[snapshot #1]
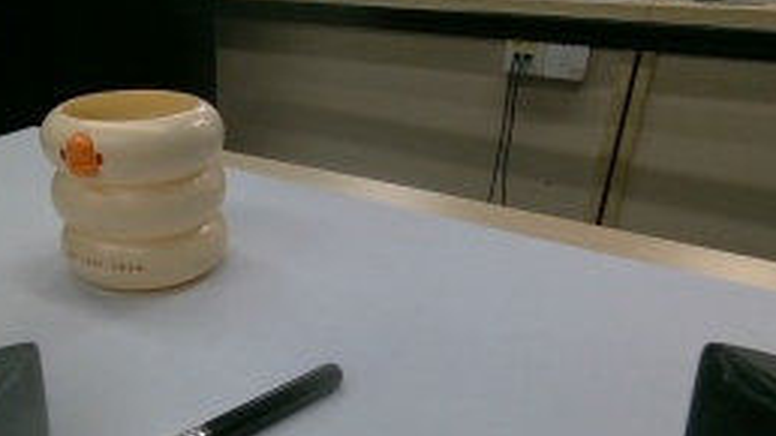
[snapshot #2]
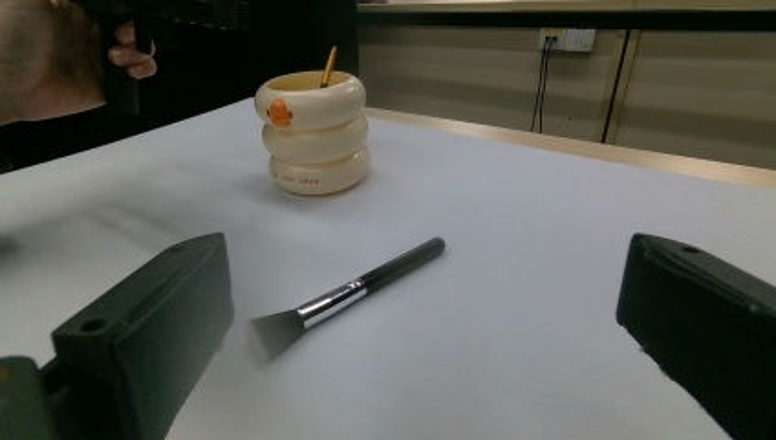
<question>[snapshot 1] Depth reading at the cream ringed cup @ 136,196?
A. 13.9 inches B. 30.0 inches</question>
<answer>A. 13.9 inches</answer>
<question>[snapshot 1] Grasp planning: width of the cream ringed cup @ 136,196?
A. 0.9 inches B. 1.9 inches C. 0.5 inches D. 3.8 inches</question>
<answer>D. 3.8 inches</answer>
